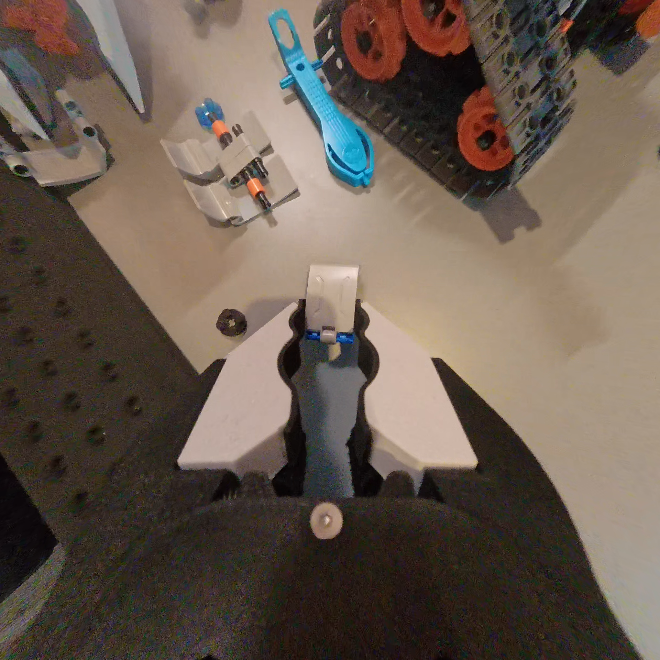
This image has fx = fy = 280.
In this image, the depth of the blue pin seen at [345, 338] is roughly 133 millimetres.
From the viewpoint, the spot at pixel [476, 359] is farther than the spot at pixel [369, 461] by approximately 74 millimetres.
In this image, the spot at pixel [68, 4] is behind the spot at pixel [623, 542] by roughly 37 millimetres.
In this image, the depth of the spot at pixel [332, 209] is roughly 161 millimetres.
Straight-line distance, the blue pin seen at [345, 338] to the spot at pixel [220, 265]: 87 millimetres.
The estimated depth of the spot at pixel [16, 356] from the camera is 141 millimetres.
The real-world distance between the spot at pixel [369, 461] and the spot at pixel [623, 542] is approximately 166 millimetres.
